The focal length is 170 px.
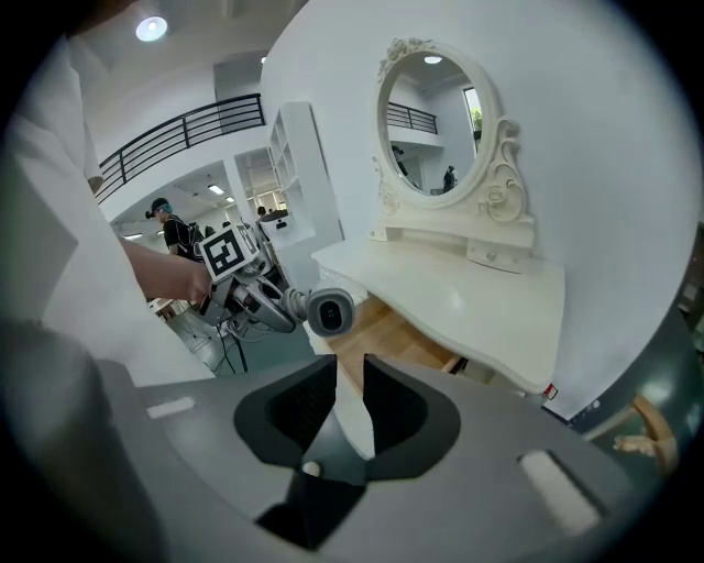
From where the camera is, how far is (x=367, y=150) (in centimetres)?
77.2

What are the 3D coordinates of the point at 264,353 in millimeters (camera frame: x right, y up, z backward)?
(-786, -671, -1312)

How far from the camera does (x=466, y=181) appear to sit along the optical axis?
440mm

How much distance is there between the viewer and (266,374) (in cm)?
7.2

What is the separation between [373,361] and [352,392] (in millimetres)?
219

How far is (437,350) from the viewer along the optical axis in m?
0.387

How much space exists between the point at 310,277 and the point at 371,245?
863 mm

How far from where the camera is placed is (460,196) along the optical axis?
0.484 meters

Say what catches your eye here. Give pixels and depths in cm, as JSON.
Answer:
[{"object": "drawer", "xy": [384, 323], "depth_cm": 51.7}]

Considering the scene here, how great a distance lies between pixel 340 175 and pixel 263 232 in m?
1.947

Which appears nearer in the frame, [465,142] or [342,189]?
[465,142]

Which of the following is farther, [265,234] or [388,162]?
[265,234]

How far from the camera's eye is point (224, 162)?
7.310 ft

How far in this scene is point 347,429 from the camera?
8.17 inches

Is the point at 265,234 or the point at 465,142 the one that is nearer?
the point at 465,142

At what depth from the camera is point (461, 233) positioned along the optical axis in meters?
0.449

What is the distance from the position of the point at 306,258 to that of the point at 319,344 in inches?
45.57

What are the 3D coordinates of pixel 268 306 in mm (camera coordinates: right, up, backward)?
(-128, -42, -237)
